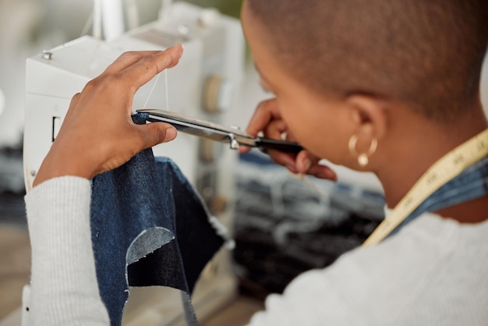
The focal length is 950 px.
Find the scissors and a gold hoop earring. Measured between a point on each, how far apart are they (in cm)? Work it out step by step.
Scissors: at (219, 132), depth ≈ 92.2 cm
Gold hoop earring: at (362, 155), depth ≈ 78.8 cm
Difference across the image ≈ 12.5 cm
Depth difference = 92.2 − 78.8 = 13.4 cm
Distance = √(difference across the image² + depth difference²) = √(12.5² + 13.4²) = 18.3 cm
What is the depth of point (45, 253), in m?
0.761
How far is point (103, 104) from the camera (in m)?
0.798
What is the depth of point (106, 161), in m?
0.801
